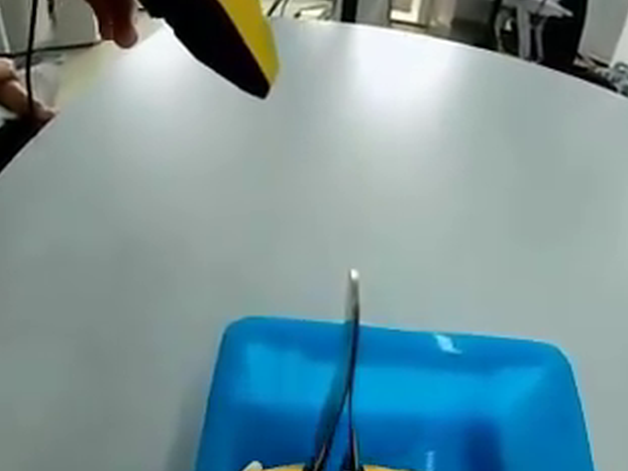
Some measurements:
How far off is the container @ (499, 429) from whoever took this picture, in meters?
About 0.151 m.
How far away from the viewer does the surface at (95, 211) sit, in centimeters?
It's 24.7 cm away.
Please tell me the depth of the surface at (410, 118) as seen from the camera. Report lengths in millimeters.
Close to 373 mm.
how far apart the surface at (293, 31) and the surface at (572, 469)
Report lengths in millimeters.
My estimate is 592 mm.
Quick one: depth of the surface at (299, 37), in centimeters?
It's 53.4 cm away.
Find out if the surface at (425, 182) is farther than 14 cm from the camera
yes
